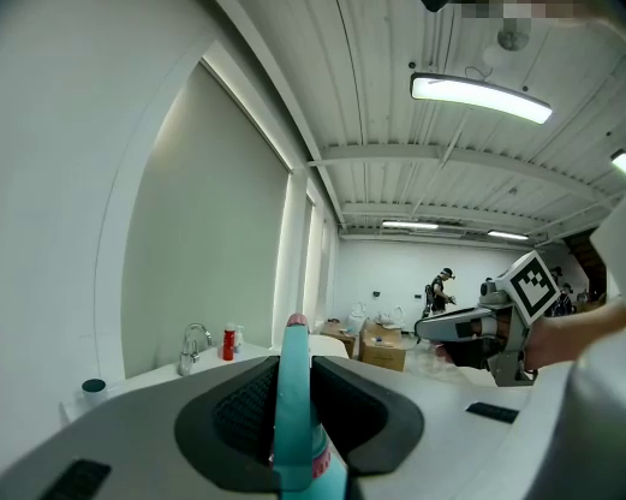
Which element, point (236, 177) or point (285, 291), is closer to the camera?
point (236, 177)

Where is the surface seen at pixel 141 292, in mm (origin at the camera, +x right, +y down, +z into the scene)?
(-749, 171, 587)

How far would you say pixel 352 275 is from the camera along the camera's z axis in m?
4.630

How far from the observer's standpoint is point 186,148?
79.2cm

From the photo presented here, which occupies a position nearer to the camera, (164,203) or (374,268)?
(164,203)

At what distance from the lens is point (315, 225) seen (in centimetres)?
294.8

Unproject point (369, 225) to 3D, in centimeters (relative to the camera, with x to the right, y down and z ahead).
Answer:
(137.6, -61.1, 435.4)

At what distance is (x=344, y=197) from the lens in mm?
3499

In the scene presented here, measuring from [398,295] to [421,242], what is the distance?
1.495 meters

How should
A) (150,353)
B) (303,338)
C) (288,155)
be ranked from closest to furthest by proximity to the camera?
(303,338), (150,353), (288,155)

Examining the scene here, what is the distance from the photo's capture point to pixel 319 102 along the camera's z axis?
1.479m

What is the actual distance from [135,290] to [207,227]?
538 millimetres

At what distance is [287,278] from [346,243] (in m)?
3.114

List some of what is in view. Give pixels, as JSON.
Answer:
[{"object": "spray bottle", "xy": [308, 465]}]

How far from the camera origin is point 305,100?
1457 mm

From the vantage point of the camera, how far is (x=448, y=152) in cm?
155.0

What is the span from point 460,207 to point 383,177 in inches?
73.47

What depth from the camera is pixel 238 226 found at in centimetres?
128.3
